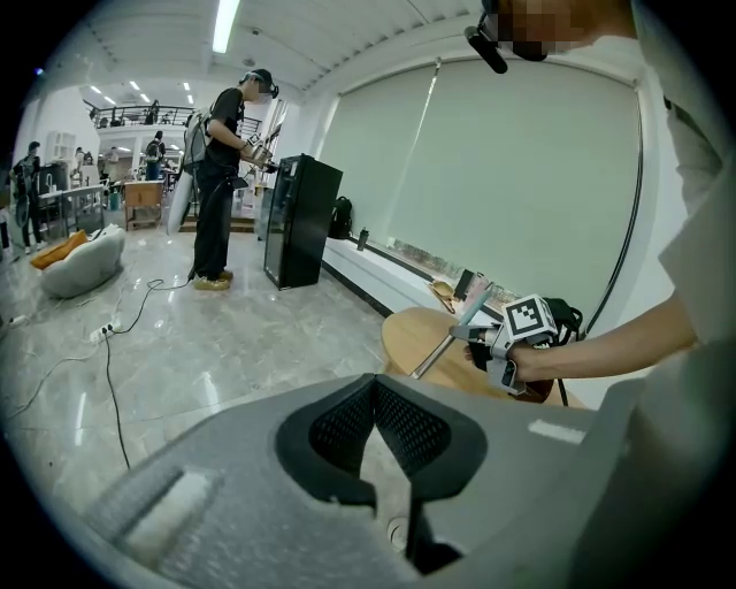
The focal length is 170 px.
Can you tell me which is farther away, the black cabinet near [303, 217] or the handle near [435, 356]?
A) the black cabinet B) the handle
A
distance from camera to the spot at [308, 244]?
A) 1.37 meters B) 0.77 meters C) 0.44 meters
A
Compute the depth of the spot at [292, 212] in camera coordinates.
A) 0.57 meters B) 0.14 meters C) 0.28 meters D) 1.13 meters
D
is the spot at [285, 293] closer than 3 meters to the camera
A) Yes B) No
A
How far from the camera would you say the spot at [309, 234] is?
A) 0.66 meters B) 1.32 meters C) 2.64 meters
B
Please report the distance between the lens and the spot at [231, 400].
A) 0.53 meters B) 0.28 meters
A
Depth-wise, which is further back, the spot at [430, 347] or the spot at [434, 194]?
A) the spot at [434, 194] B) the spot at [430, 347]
A
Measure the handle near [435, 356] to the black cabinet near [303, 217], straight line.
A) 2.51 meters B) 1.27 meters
B
